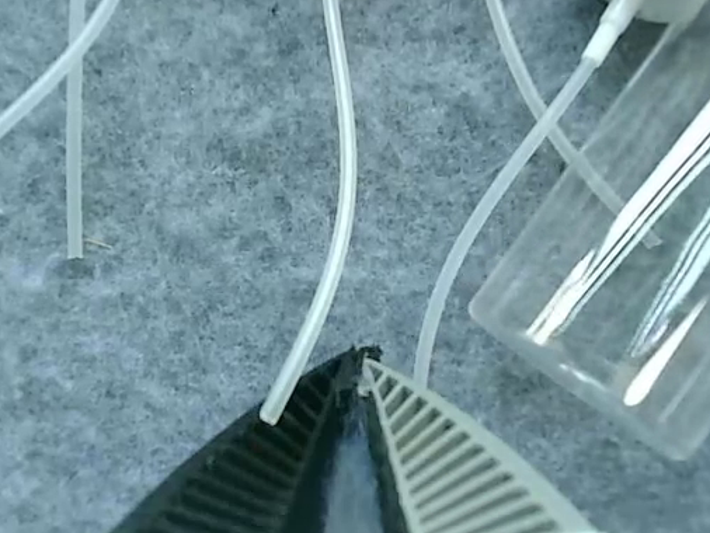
Please tell me the depth of the spot at pixel (595, 278) as seen from the camera. Report lengths in cm.
=> approximately 12.7 centimetres
Please report the distance between the lens and the spot at pixel (201, 79). Report lengths in cm.
=> approximately 14.2 centimetres
Who's farther from the camera here, the spot at pixel (292, 529) or the capped bottle @ (670, 264)?
=> the capped bottle @ (670, 264)
